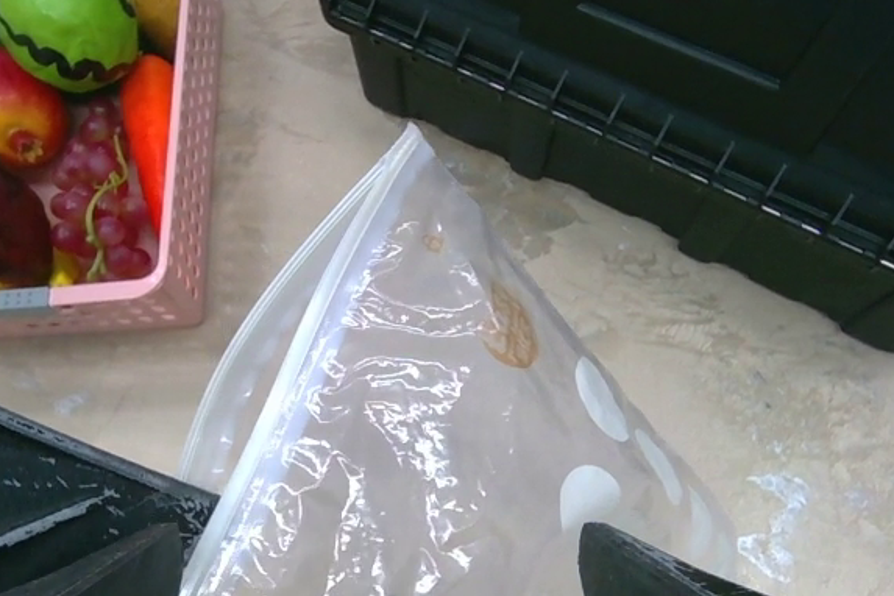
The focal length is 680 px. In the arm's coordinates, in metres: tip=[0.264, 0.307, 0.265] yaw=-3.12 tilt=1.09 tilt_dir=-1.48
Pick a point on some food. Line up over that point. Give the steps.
Food: at (5, 108)
Spot straight below the gripper: (436, 592)
Offset right in the picture: about -0.257 m
Offset up in the picture: about 0.290 m
Picture right, in the arm's axes = (cos(yaw), sin(yaw)) = (cos(-3.12), sin(-3.12)) = (-1.000, -0.022)
Picture up, in the arm's axes = (-sin(yaw), cos(yaw)) = (0.022, -1.000)
Move = offset right * picture right + offset up * picture up = -0.257 * (-1.000, -0.022) + 0.290 * (0.022, -1.000) = (0.263, -0.284) m
New position = tip + move = (0.264, 0.307) + (0.263, -0.284) = (0.527, 0.023) m
Distance to move = sqrt(0.263^2 + (-0.284)^2) = 0.387 m
Lined up before the move (within 0.02 m)? 0.387 >= 0.02, so no
